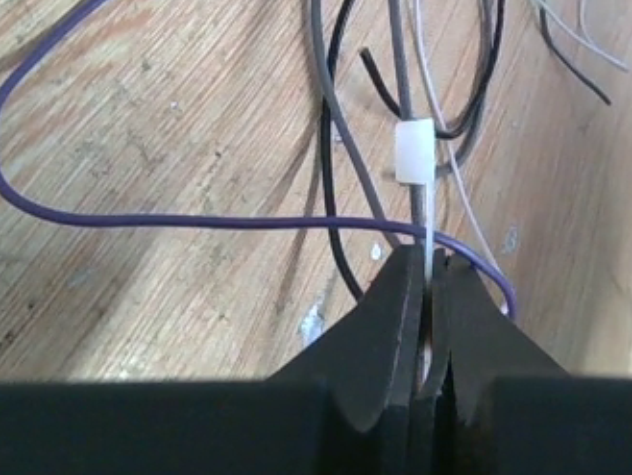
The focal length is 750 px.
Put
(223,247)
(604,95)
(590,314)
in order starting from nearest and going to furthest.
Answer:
(223,247)
(590,314)
(604,95)

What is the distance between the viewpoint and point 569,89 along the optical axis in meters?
0.34

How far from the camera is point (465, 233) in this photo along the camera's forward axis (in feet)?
0.85

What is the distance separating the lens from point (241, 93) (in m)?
0.18

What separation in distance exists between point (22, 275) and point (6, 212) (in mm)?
12

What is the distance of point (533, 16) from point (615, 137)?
0.10 metres

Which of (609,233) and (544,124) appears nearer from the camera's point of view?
(544,124)

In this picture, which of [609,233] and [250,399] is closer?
[250,399]

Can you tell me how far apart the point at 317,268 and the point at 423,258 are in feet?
0.23

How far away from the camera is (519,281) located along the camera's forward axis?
287 millimetres

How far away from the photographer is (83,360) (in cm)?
15.0

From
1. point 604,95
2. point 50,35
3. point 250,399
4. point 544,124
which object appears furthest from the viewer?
point 604,95

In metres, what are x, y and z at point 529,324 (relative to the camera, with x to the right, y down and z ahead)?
(0.084, 0.034, 0.290)

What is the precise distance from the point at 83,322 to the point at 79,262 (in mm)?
11

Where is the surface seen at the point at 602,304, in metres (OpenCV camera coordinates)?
(0.138, 0.033, 0.351)

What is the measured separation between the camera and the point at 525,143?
297 mm

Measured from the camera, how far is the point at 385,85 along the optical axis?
21.9 cm

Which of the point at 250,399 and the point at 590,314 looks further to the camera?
the point at 590,314

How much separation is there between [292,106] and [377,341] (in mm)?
113

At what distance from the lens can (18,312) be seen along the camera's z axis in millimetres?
141

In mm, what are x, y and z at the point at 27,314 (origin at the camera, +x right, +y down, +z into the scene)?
(-50, 13, 143)

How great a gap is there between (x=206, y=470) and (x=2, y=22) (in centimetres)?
12.8

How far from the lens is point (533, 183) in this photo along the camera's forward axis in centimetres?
30.1
